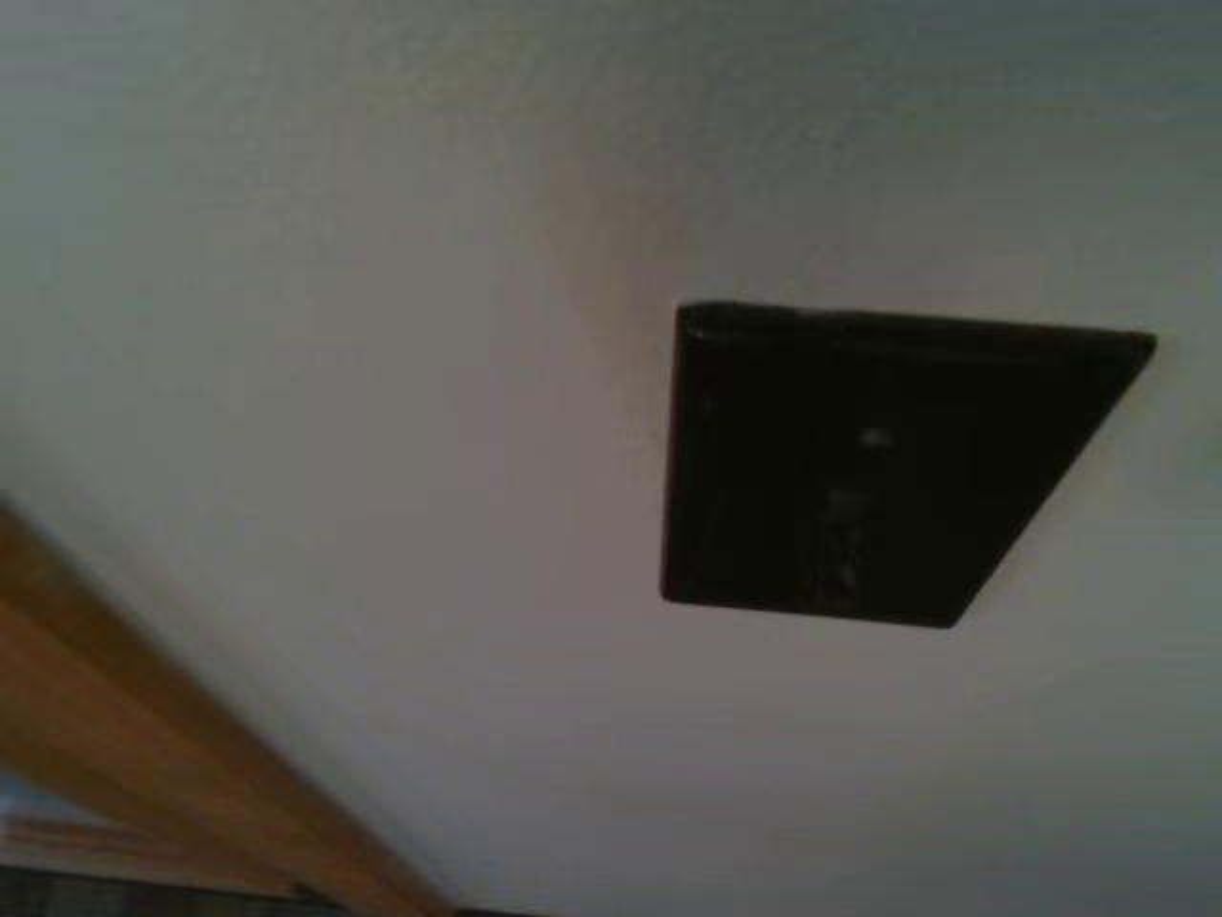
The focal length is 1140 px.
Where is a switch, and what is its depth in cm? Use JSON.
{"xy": [869, 470], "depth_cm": 20.4}
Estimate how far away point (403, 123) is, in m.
0.15
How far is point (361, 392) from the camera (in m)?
0.21
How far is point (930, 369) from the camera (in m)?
0.17
